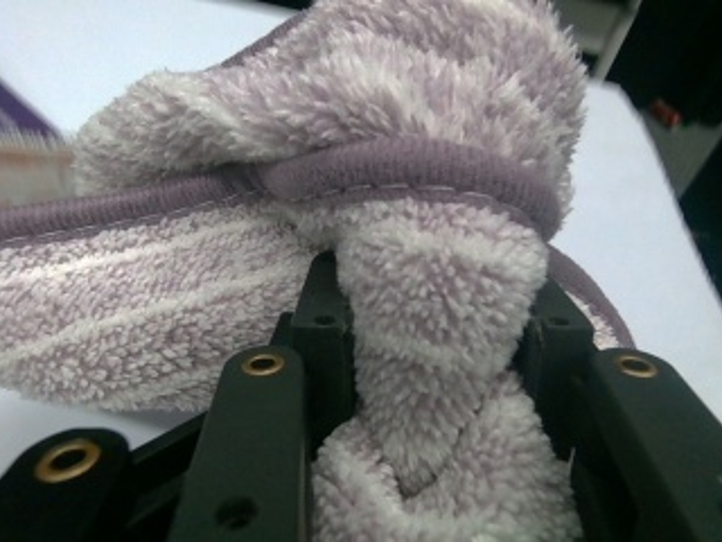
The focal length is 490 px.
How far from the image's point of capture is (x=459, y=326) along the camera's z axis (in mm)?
71

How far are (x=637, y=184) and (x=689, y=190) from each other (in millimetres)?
1145

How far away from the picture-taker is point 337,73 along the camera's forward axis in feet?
0.25

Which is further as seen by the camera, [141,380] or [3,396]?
[3,396]

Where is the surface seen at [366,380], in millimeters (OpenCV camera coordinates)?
(1, 17, 76)

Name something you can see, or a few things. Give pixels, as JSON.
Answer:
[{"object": "sewn hem band", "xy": [400, 170]}]

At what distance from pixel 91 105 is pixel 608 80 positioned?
5.992 ft

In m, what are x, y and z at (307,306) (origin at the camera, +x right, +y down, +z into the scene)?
(-0.008, 0.005, 0.075)

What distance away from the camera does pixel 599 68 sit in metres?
1.58

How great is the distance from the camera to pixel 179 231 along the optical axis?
3.38 inches

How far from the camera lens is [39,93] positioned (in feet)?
0.89

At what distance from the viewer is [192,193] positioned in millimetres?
88

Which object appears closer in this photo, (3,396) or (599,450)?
(599,450)

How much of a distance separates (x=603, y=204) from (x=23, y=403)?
10.83 inches

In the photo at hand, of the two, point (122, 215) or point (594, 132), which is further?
point (594, 132)

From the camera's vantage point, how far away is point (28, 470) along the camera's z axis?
5.2 centimetres

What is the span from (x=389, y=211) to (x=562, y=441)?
0.145 feet

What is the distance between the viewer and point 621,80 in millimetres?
1696
